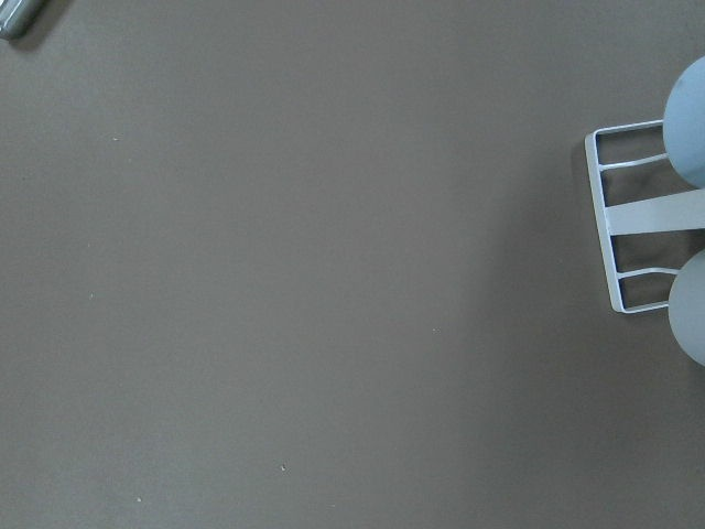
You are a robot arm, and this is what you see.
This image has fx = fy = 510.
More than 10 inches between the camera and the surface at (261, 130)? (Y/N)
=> Y
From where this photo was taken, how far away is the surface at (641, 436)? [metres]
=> 0.375 metres
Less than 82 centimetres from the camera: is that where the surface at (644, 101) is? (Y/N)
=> Y
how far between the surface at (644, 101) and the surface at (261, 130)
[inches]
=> 11.1 inches
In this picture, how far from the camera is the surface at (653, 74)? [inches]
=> 14.8 inches
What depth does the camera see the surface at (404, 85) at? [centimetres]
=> 37.7 centimetres
